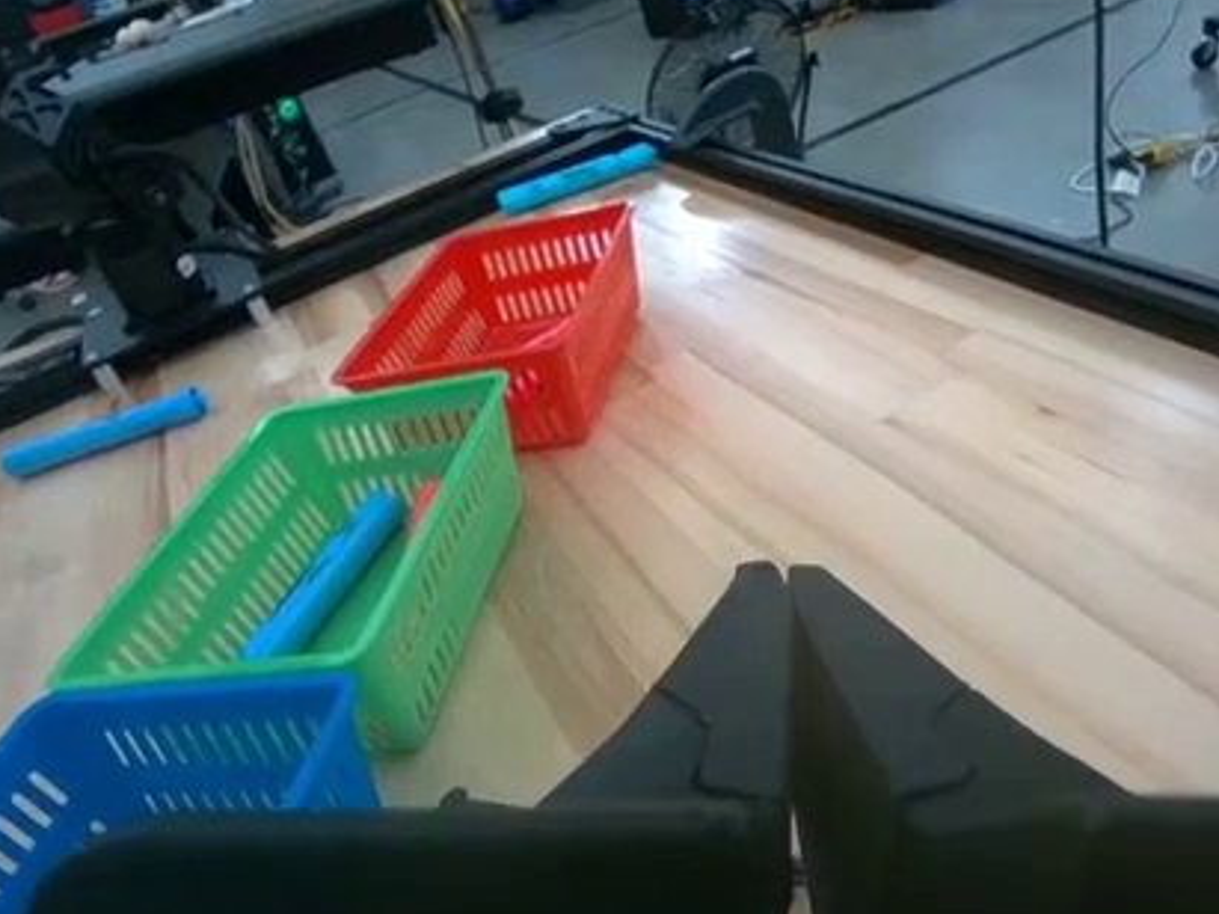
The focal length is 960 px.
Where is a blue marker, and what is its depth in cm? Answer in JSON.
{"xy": [37, 455], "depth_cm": 55.6}
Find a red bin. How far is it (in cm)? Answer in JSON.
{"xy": [517, 304], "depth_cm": 53.6}
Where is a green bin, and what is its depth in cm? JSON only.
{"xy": [333, 449], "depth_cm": 41.0}
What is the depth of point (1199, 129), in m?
2.601
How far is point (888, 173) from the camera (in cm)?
293.2
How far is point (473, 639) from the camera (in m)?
0.344
